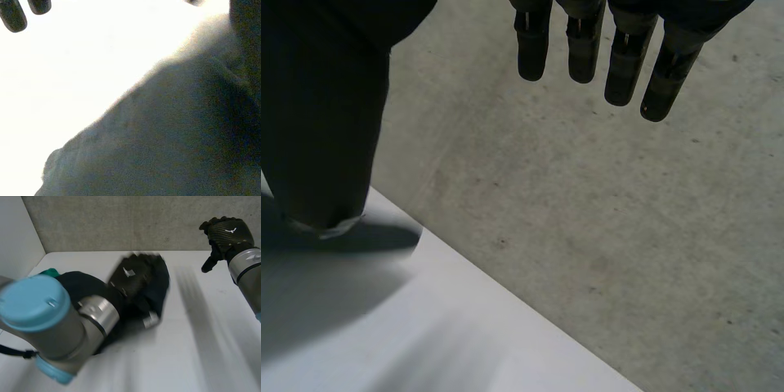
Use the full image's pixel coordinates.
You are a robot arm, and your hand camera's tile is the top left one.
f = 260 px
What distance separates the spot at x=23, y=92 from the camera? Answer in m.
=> Around 0.685 metres.
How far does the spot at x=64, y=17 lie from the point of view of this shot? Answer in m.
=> Around 0.695 metres.
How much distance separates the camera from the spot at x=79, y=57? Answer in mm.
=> Around 703 millimetres.
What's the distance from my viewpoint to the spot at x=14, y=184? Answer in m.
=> Around 0.639 metres.
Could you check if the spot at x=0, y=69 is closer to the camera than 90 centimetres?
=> Yes.
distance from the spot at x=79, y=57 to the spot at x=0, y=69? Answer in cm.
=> Around 21.0 centimetres.
